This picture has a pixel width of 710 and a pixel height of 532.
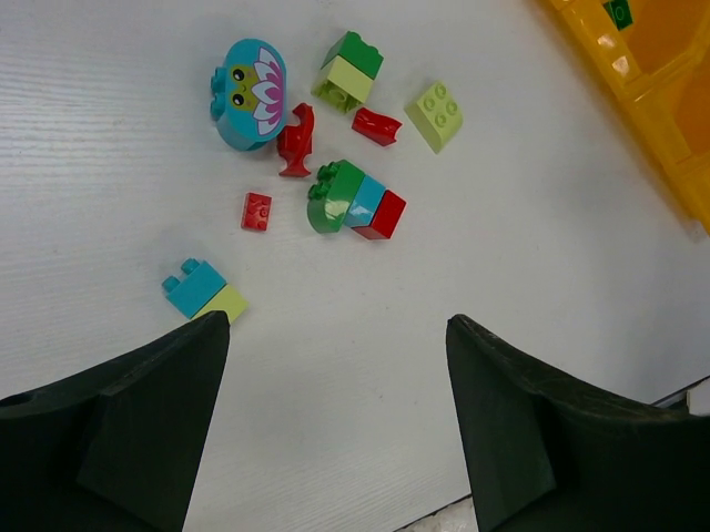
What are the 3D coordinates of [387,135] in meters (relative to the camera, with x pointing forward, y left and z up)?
(0.329, -0.028, 0.104)

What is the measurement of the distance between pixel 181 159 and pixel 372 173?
14.1 centimetres

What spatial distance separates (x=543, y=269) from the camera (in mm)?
435

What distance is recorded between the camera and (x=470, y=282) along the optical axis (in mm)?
393

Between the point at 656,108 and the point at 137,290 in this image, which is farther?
the point at 656,108

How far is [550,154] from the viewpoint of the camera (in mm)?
432

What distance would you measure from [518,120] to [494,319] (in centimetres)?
19.1

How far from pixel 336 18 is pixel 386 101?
0.230ft

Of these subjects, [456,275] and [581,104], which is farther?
[581,104]

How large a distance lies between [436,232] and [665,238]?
35.4 cm

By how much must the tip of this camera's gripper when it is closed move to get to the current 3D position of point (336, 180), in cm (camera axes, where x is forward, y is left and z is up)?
(14.4, 0.4, 7.9)

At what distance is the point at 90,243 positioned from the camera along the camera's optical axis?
25.6cm

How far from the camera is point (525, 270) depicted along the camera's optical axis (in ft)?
1.389

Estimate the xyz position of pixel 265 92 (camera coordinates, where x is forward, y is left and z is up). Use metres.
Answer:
(0.269, 0.053, 0.112)

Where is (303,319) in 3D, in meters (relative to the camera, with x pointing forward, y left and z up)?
(0.321, 0.035, -0.035)

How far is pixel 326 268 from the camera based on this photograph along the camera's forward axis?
32.7 centimetres

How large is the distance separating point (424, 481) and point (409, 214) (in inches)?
9.21

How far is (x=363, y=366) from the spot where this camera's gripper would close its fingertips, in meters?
0.205

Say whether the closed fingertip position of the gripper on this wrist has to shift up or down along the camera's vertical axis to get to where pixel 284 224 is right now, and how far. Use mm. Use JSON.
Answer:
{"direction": "up", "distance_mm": 51}

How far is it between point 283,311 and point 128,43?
19.6 cm

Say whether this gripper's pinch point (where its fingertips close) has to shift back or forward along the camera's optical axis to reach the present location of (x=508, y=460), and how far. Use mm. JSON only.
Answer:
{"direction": "back", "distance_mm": 59}

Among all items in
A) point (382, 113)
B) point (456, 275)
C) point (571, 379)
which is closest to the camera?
point (571, 379)

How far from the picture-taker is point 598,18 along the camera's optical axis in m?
0.392

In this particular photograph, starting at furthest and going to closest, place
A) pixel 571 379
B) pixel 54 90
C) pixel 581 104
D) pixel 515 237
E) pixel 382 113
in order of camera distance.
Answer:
pixel 581 104 → pixel 515 237 → pixel 382 113 → pixel 54 90 → pixel 571 379

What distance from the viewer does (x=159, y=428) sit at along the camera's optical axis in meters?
0.097

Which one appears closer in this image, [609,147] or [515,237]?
[515,237]

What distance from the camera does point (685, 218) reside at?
550mm
